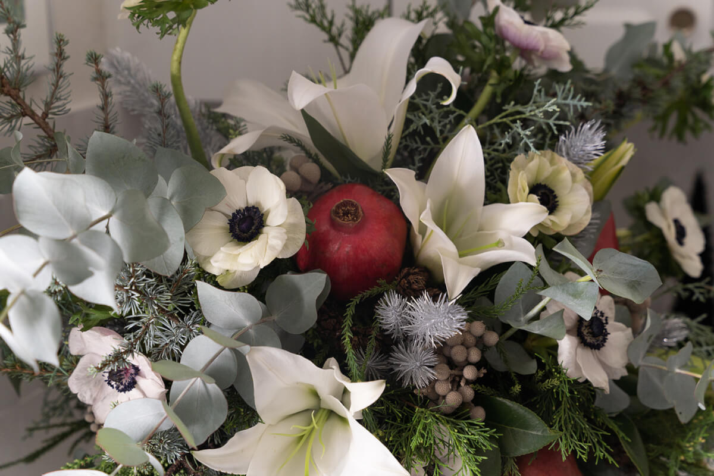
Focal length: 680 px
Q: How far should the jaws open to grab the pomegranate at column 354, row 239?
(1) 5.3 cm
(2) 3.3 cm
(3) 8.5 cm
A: 3
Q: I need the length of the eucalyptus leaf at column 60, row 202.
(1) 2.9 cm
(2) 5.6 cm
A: 2
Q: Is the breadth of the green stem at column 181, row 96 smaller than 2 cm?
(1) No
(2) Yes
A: 2
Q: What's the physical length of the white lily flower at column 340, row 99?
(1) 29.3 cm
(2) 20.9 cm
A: 2
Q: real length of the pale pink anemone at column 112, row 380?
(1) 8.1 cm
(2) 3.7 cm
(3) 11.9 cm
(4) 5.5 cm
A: 1
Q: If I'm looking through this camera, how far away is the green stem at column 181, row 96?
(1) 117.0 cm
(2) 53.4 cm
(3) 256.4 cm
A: 2
